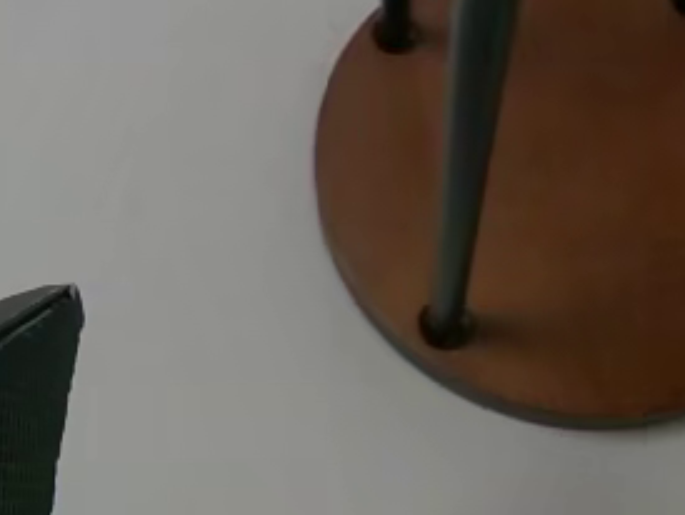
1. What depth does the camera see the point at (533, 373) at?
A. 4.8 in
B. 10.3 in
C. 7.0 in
C
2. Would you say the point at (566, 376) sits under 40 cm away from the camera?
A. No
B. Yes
B
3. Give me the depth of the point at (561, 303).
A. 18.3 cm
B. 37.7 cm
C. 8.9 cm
A
